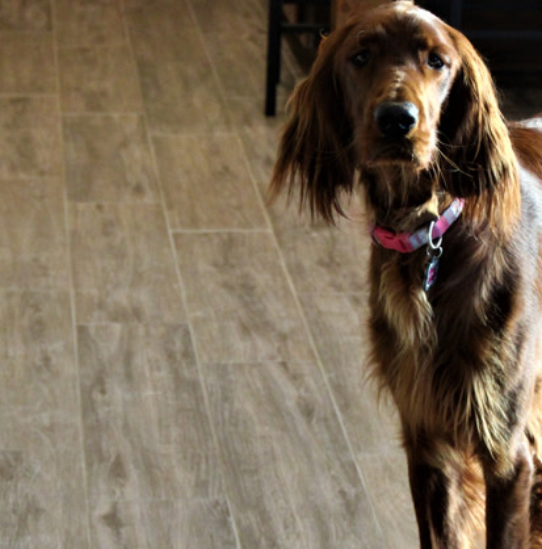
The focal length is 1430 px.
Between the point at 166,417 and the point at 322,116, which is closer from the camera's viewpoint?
the point at 322,116

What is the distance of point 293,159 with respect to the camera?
164 cm

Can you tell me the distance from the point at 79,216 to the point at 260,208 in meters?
0.44

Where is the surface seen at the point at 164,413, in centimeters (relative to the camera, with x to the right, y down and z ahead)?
(-19, 25, 256)

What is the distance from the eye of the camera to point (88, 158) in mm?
3791

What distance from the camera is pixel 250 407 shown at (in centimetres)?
259

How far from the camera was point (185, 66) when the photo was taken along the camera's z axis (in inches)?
181

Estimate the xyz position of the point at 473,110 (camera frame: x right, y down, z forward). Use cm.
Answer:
(22, -18, 157)

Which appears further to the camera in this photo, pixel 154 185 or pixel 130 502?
pixel 154 185

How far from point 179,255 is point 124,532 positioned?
43.5 inches

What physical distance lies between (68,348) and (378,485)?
29.3 inches

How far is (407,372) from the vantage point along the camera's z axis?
1.68 meters

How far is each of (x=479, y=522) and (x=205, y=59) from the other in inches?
120

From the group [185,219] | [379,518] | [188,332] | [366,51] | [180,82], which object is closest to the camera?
[366,51]

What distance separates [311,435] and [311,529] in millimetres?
300

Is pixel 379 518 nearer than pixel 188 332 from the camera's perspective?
Yes

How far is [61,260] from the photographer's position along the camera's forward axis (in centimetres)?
317

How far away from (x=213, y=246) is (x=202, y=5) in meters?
2.28

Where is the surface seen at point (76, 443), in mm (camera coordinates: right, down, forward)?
(-336, 292, 2454)

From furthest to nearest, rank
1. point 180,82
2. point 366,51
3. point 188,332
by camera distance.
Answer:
point 180,82 → point 188,332 → point 366,51

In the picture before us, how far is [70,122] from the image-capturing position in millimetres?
4056

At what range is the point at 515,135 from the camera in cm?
181

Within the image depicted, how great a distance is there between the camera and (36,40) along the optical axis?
15.8 ft
